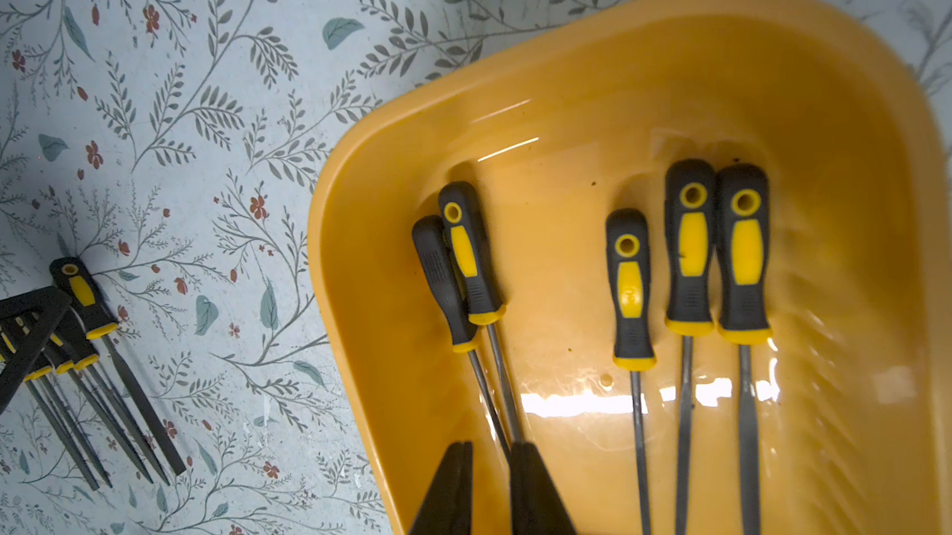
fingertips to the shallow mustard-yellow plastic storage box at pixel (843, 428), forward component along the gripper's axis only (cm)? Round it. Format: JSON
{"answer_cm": 2}
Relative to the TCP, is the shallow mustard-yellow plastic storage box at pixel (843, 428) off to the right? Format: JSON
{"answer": true}
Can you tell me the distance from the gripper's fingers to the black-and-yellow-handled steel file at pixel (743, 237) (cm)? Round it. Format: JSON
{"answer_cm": 11}
